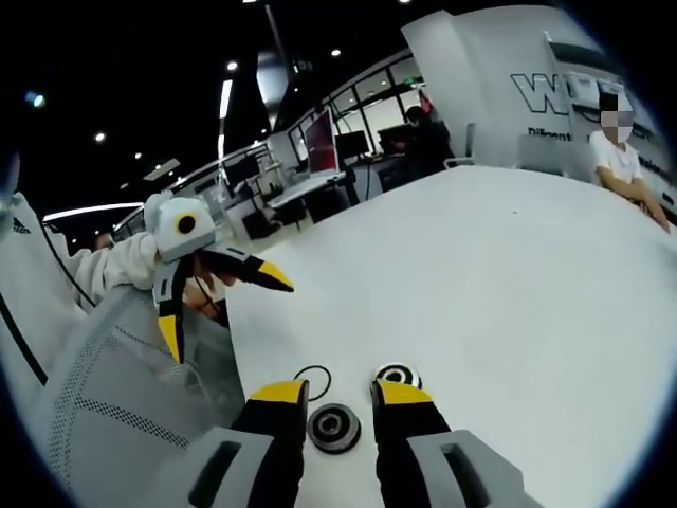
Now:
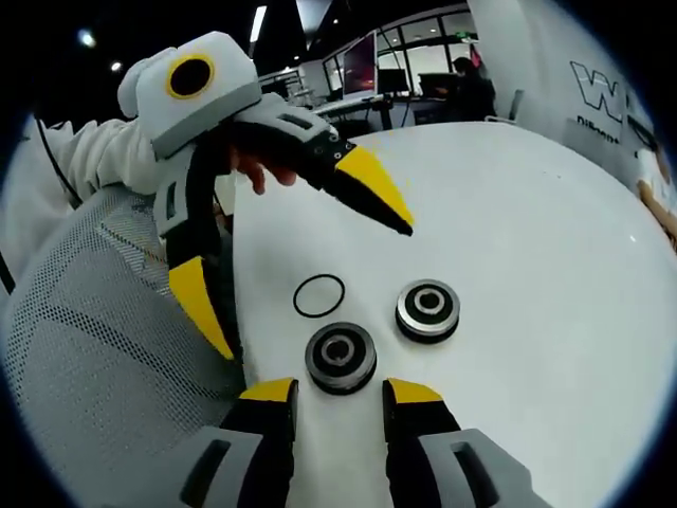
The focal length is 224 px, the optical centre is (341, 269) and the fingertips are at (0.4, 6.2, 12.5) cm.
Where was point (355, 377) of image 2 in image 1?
[345, 441]
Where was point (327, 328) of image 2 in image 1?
[320, 409]
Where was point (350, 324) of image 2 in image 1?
[337, 404]
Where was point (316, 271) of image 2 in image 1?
[307, 363]
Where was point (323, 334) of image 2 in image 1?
[318, 414]
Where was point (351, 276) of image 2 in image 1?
[335, 362]
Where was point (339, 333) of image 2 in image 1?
[329, 412]
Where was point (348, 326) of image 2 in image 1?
[336, 406]
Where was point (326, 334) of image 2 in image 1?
[320, 414]
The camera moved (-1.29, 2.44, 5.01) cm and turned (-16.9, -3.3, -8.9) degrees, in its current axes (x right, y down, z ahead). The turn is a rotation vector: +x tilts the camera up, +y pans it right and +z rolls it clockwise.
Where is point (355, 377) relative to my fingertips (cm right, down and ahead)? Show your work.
In image 1: (345, 441)
Lens distortion: too large to triangulate
Depth ≈ 11.2 cm
Right of the camera ≈ 0.8 cm
Down from the camera ≈ 5.9 cm
Offset = (right, down, depth) − fingertips = (0.8, 5.9, 11.2) − (0.4, 6.2, 12.5) = (0.4, -0.3, -1.3) cm
Between the fingers? yes
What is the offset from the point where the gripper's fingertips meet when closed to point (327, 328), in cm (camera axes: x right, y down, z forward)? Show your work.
In image 1: (320, 409)
Lens distortion: too large to triangulate
Depth ≈ 13.8 cm
Right of the camera ≈ -0.9 cm
Down from the camera ≈ 3.8 cm
Offset = (right, down, depth) − fingertips = (-0.9, 3.8, 13.8) − (0.4, 6.2, 12.5) = (-1.3, -2.4, 1.3) cm
Between the fingers? no
